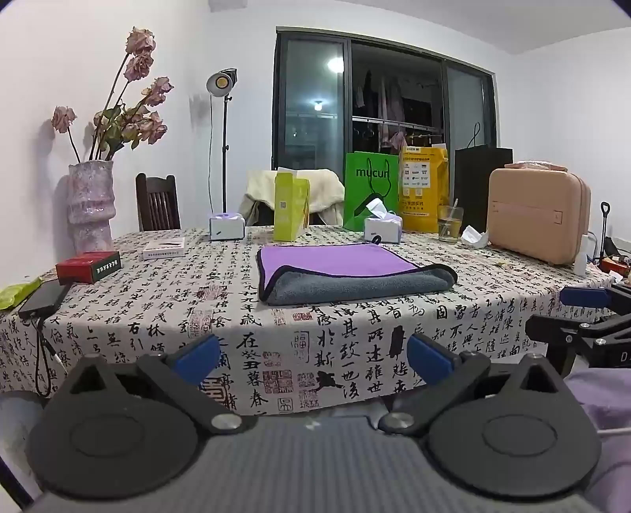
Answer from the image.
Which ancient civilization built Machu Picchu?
Machu Picchu was built by the Inca.
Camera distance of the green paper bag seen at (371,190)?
94.8 cm.
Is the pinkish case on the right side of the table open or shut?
Shut
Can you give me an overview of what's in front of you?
I'm facing a long table draped in a pale cloth, with a vase of dusty-pink flowers, tissue boxes, bags, a pinkish case and a purple and grey cloth on it. Behind it are chairs, a lamp on a stand and a dark-framed window with clothes hanging beyond it. Black gripper parts with blue pads fill the near edge of my view.
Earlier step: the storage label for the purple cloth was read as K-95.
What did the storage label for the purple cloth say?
The storage label for the purple cloth said K-95.
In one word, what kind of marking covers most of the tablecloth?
Calligraphy
